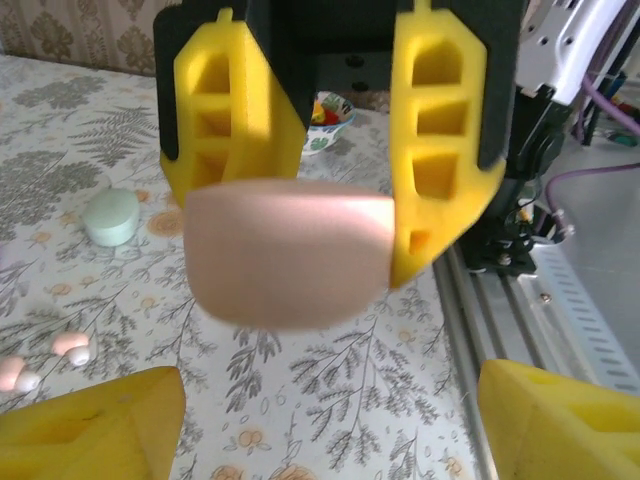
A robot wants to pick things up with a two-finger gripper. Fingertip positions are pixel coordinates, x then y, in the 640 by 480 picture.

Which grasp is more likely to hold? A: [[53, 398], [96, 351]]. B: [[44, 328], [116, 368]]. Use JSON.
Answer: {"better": "B", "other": "slips"}

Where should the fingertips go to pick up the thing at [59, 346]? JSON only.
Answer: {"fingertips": [[54, 371], [96, 331]]}

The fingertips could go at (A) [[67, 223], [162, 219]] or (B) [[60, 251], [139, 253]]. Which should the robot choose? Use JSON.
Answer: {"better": "A", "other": "slips"}

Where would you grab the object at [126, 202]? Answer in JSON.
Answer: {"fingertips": [[80, 221], [151, 226]]}

